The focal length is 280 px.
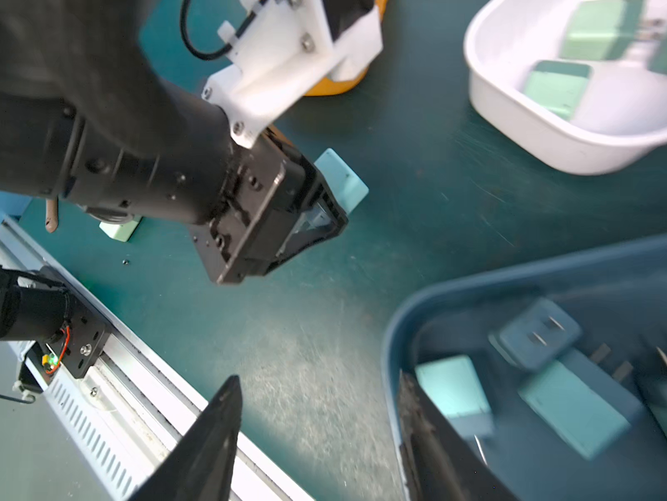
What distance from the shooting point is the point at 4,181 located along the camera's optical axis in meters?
0.083

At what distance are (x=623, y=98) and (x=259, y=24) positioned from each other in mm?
324

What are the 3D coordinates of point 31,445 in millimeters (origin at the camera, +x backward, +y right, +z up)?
(-335, -382, -230)

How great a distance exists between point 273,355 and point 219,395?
8.03 inches

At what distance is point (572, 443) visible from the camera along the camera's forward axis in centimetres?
19.2

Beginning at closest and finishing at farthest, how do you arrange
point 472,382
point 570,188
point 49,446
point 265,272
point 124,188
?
1. point 124,188
2. point 265,272
3. point 472,382
4. point 570,188
5. point 49,446

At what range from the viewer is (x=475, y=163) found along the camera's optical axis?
281 mm

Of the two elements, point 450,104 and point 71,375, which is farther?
point 71,375

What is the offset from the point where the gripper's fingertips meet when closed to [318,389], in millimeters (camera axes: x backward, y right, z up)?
(-168, -13, -72)

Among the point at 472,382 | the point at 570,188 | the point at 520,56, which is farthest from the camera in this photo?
the point at 520,56

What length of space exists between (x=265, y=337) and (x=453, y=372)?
0.573ft

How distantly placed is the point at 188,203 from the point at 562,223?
285mm

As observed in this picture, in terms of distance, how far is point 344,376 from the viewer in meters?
0.261

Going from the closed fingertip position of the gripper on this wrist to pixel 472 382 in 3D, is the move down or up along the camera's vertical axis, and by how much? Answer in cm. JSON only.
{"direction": "down", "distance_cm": 4.1}

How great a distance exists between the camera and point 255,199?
0.126 meters

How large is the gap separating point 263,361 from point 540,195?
0.294m

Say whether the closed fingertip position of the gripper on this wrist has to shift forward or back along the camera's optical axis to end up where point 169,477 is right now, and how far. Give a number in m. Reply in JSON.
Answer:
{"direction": "back", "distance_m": 0.035}

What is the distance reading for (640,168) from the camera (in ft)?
0.804

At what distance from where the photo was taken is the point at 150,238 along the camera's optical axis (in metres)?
0.375

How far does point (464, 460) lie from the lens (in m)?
0.070

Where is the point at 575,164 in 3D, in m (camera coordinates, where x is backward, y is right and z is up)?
(-0.236, 0.191, 0.064)

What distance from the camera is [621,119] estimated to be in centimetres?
25.8

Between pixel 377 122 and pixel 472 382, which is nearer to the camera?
pixel 472 382

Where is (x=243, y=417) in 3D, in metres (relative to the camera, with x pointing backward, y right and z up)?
(-0.276, -0.090, -0.152)

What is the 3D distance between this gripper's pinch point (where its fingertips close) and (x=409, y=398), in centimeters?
2.7

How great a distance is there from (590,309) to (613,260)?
5.5cm

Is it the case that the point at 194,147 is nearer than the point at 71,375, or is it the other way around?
the point at 194,147
